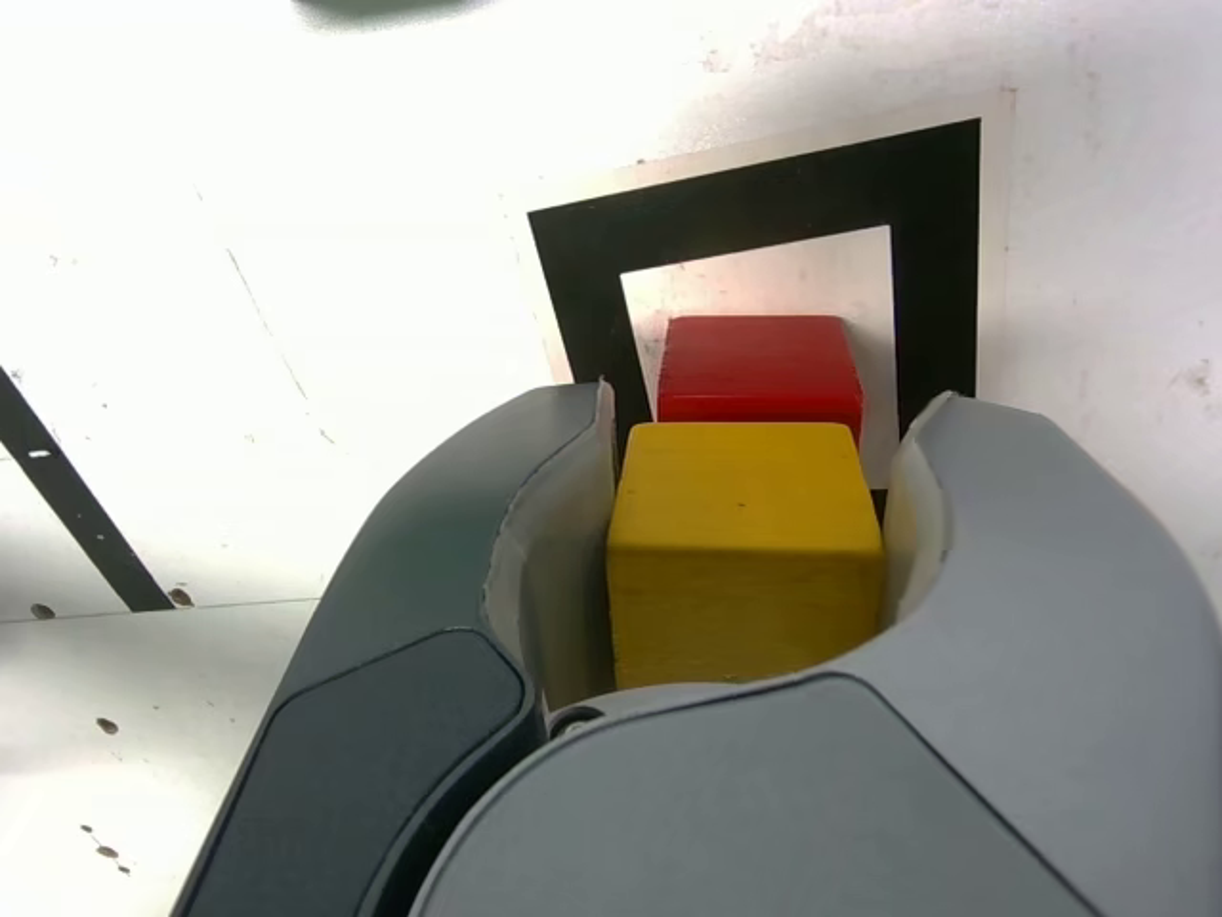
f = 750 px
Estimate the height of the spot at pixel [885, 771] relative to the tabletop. Around 5.4in.
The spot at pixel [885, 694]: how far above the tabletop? Around 5.1in.
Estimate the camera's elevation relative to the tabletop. Around 6.8in.
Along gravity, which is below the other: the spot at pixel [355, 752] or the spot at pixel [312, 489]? The spot at pixel [312, 489].
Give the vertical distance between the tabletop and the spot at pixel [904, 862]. Around 5.6in.
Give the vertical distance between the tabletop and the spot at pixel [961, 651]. Around 4.9in.
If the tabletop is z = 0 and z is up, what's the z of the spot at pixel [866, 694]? Around 5.1in.
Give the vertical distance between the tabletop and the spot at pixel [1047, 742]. Around 5.2in.
